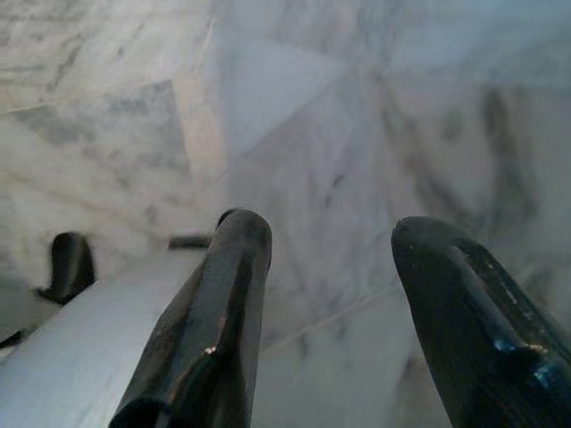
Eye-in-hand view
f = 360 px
Query: Tell me how far into the scene the point at (211, 212) sits, measured from the camera. (Unit: centimetres) Digits only.
Result: 63.0
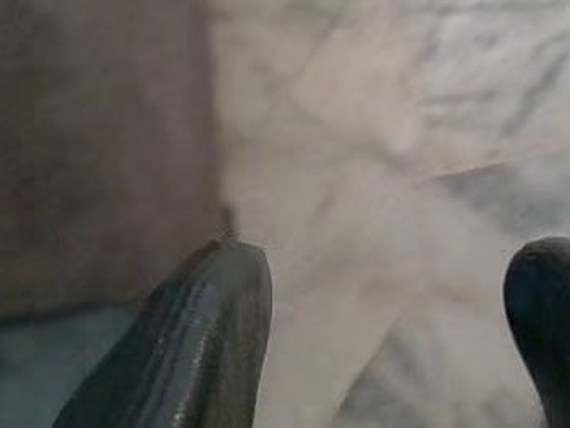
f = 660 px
Query: Tell me how far into the scene the point at (156, 375) sits, measured from the camera. (Unit: centimetres) Digits only.
Result: 6.5
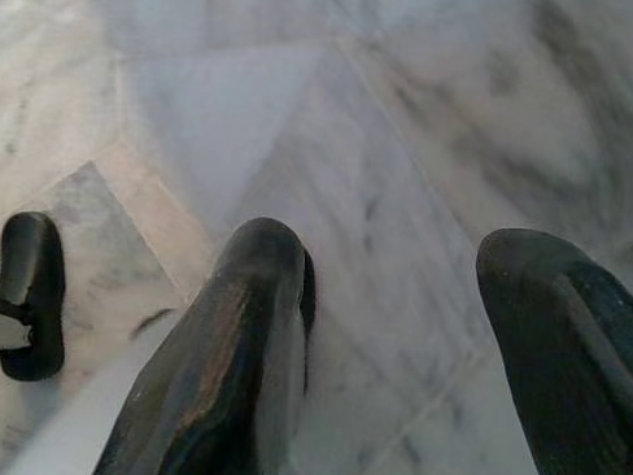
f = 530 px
Query: Tell me how far into the scene the point at (78, 116) sits, measured from the camera. (Unit: centimetres) Digits only.
Result: 63.5
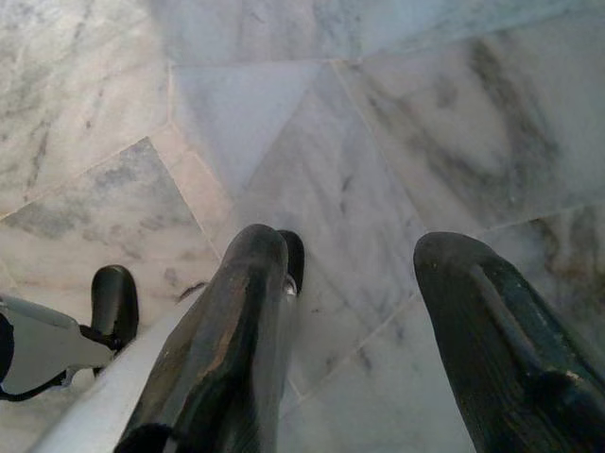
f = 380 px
Query: Tell me how far into the scene the point at (27, 272) sits, measured from the camera. (Unit: centimetres) Digits only.
Result: 63.9
